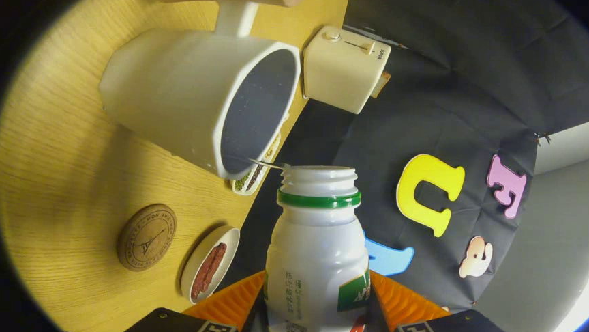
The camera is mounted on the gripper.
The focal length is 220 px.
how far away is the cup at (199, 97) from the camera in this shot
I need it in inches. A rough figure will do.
3 inches
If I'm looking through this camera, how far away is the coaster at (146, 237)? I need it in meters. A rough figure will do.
0.18 meters
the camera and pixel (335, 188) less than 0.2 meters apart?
yes
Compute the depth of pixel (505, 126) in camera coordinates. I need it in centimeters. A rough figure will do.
83 centimeters
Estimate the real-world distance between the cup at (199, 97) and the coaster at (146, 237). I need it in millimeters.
199 millimeters
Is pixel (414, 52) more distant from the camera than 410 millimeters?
yes
